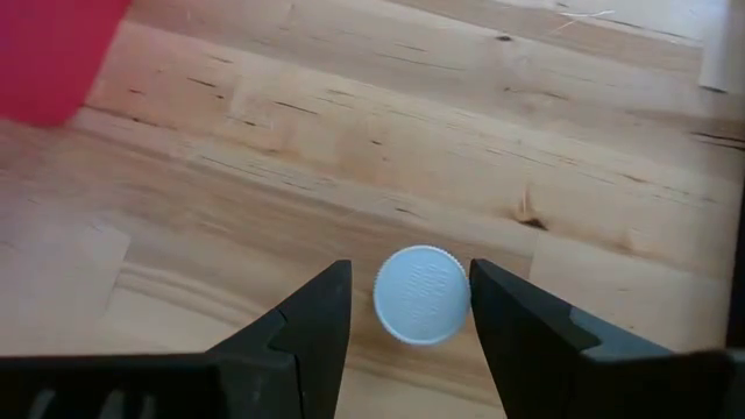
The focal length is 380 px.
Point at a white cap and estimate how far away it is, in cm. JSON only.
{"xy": [423, 290], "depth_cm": 9.7}
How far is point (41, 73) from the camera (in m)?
0.173
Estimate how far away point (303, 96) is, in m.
0.169
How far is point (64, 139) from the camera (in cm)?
16.8
